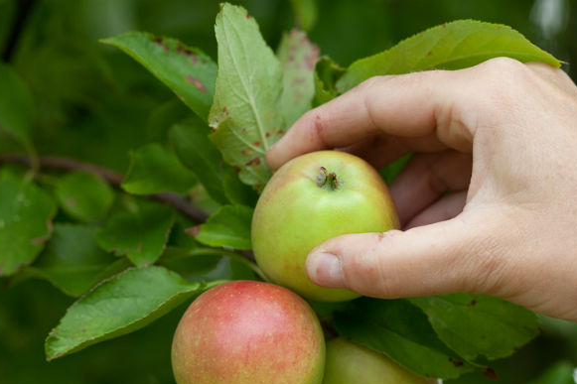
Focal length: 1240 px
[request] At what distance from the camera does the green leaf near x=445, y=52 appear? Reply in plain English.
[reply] The picture puts the green leaf near x=445, y=52 at a depth of 504 millimeters.
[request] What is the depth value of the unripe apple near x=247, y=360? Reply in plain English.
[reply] From the lens, the unripe apple near x=247, y=360 is about 462 millimeters away.
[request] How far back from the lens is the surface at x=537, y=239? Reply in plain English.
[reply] The surface at x=537, y=239 is at a depth of 467 millimeters.
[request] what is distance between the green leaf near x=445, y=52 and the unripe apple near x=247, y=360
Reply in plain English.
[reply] The distance of the green leaf near x=445, y=52 from the unripe apple near x=247, y=360 is about 151 millimeters.
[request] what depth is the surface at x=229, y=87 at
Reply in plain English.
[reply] Measured from the camera, the surface at x=229, y=87 is 505 millimeters away.
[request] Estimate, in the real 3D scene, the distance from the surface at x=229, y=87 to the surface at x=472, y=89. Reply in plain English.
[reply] From the surface at x=229, y=87 to the surface at x=472, y=89 it is 99 millimeters.
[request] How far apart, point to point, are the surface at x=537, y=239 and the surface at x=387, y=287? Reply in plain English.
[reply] The segment joining the surface at x=537, y=239 and the surface at x=387, y=287 has a length of 60 millimeters.
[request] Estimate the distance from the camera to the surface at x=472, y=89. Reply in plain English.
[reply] The surface at x=472, y=89 is at a depth of 485 millimeters.
